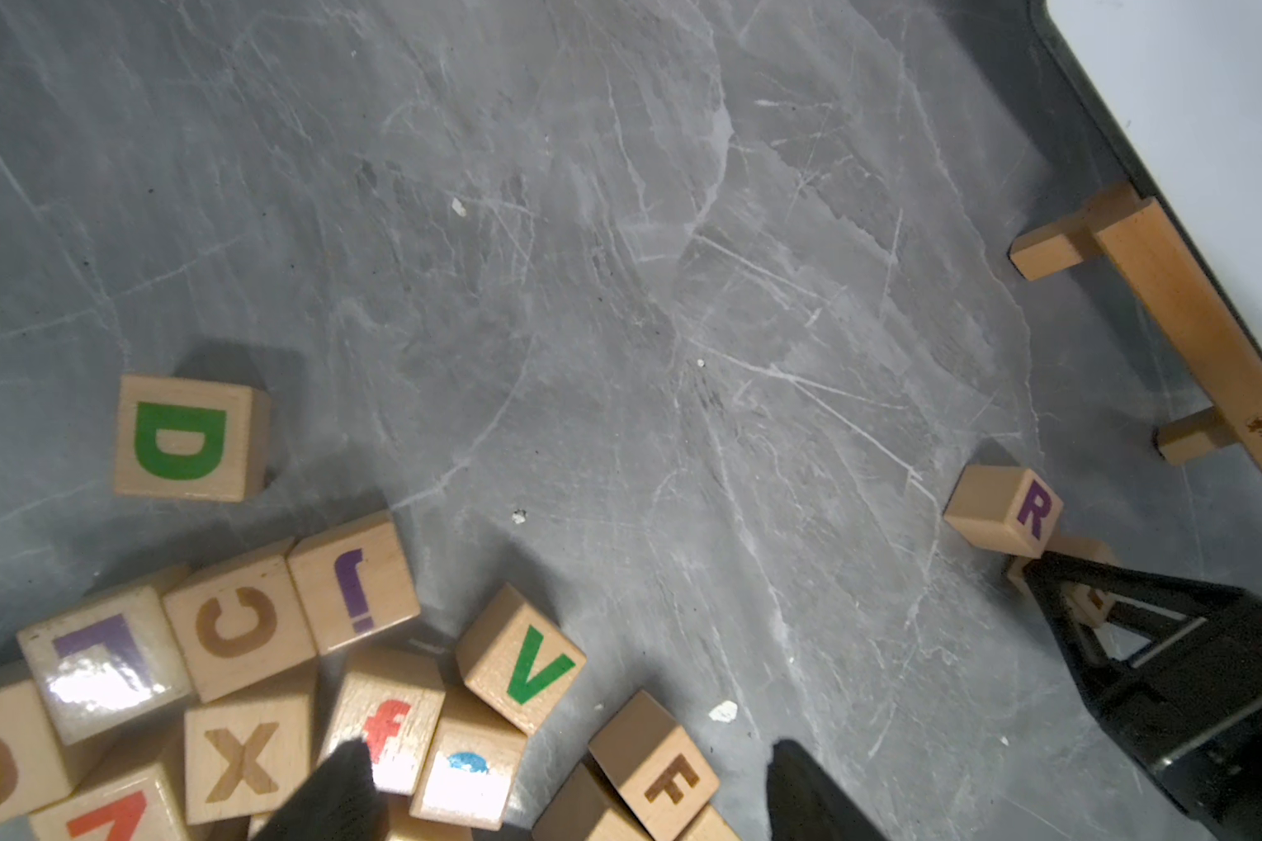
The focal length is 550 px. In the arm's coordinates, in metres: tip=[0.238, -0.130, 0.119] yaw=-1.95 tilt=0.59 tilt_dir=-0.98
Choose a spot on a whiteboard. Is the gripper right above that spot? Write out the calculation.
Whiteboard: pixel (1235, 57)
Going straight down, the gripper lands at: (482, 626)
Error right in the image: about 0.266 m
Error up in the image: about 0.190 m
Image right, in the arm's axes = (cos(yaw), sin(yaw)) = (cos(-1.95), sin(-1.95)) = (-0.370, -0.929)
Image up, in the arm's axes = (-sin(yaw), cos(yaw)) = (0.929, -0.370)
Move = error right * image right + error up * image up = 0.266 * (-0.370, -0.929) + 0.190 * (0.929, -0.370) = (0.078, -0.317) m
New position = tip + move = (0.238, -0.130) + (0.078, -0.317) = (0.316, -0.447) m
Length of the move = sqrt(0.078^2 + (-0.317)^2) = 0.326 m
Lined up (within 0.02 m)? 0.326 >= 0.02, so no
